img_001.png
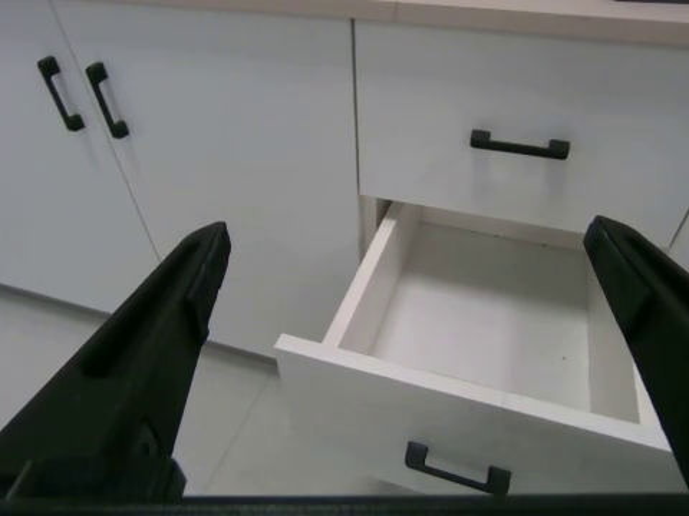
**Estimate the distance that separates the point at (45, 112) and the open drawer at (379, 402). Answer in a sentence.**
The 3D distance between the point at (45, 112) and the open drawer at (379, 402) comes to 64.6cm.

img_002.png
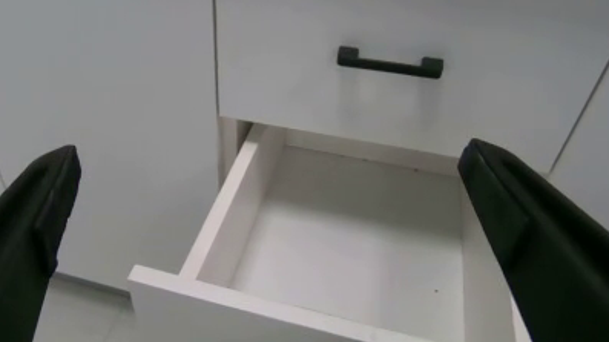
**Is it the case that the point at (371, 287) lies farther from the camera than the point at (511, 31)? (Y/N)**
Y

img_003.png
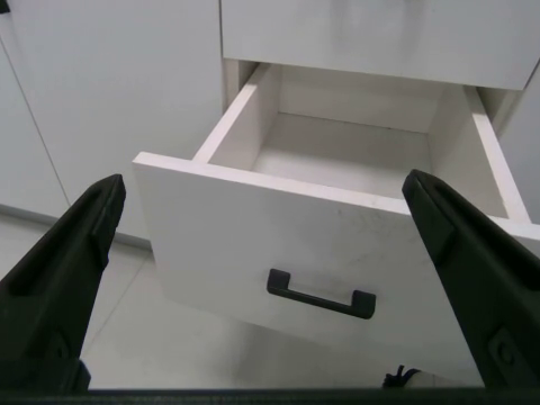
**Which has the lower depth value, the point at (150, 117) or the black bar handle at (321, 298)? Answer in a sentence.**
Looking at the point at (150, 117) and the black bar handle at (321, 298), the camera sits closer to the black bar handle at (321, 298).

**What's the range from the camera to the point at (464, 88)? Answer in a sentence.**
As far as I can tell, the point at (464, 88) is 54.9cm from the camera.

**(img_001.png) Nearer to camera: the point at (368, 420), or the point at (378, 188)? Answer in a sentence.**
Weighing the point at (368, 420) against the point at (378, 188) for camera distance, the nearer is the point at (368, 420).

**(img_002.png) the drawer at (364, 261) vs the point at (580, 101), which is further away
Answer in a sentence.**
Seen from the camera, of the drawer at (364, 261) and the point at (580, 101) the further one is the drawer at (364, 261).

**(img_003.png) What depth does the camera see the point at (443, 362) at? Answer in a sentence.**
The z-distance from the camera to the point at (443, 362) is 39.0cm.

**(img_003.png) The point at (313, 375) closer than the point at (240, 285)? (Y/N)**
N

